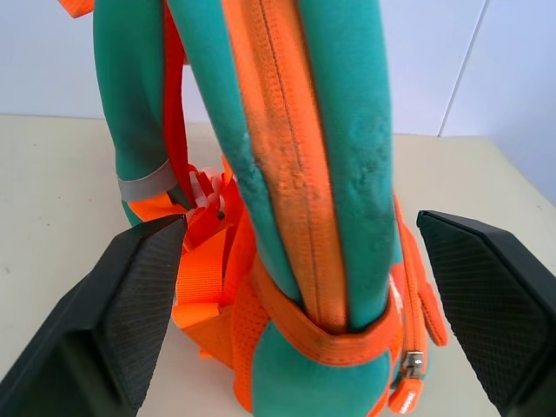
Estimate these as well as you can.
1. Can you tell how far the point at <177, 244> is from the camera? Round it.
9 cm.
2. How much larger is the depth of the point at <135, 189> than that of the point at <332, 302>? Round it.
11 cm.
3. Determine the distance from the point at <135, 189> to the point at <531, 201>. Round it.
39 cm.
